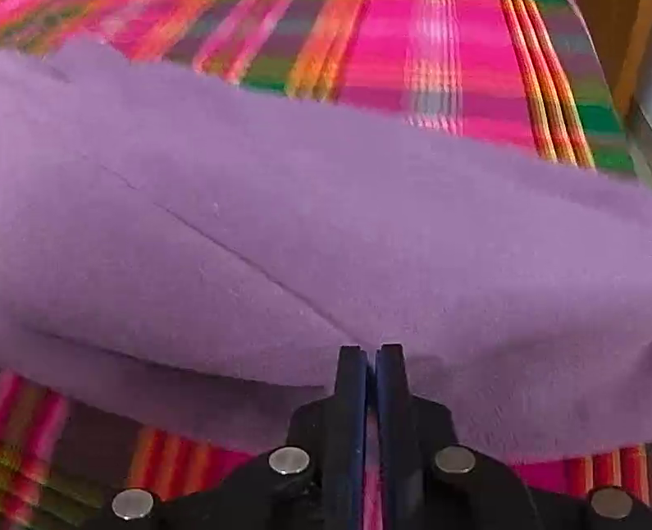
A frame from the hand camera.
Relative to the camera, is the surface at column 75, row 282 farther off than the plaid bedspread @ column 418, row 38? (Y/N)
N
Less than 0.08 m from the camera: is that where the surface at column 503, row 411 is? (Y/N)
N
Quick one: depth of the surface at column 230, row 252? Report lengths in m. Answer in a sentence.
The depth is 0.165 m.
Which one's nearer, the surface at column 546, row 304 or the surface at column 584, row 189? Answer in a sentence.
I'd say the surface at column 546, row 304.
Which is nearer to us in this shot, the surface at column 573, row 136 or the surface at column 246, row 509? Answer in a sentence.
The nearer one is the surface at column 246, row 509.
